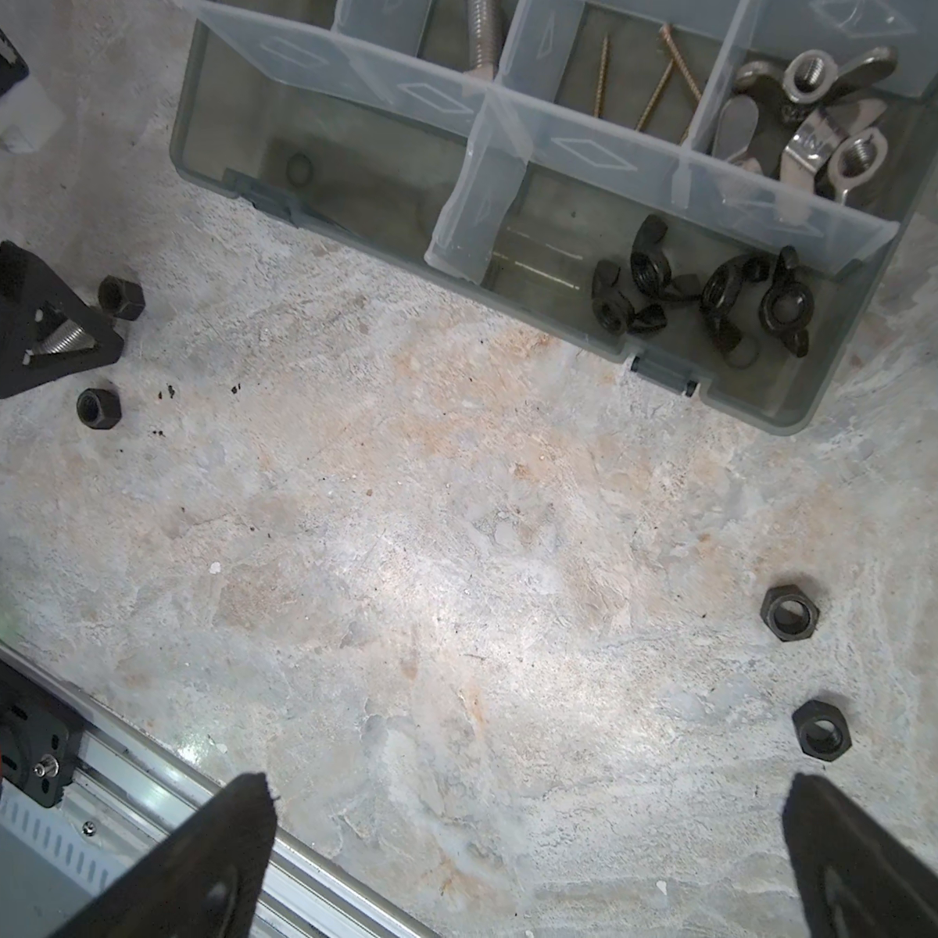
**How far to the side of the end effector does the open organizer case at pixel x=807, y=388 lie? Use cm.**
Around 10.8 cm to the right.

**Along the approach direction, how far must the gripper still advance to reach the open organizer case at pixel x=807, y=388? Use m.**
Around 0.131 m forward.

